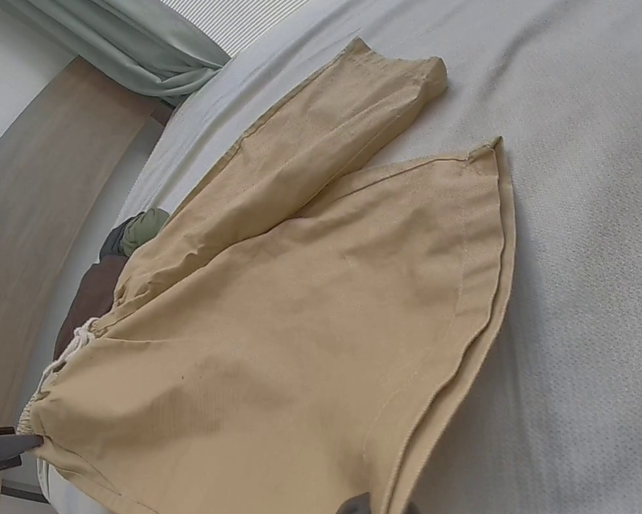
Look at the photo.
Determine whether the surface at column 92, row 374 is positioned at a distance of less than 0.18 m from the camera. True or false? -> False.
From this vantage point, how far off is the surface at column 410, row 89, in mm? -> 255 mm or so.
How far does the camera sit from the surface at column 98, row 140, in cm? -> The depth is 111.8 cm.
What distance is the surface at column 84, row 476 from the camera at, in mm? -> Around 253 mm.
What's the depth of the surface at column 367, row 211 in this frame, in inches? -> Maybe 8.6 in.
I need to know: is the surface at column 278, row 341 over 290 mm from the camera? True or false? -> False.
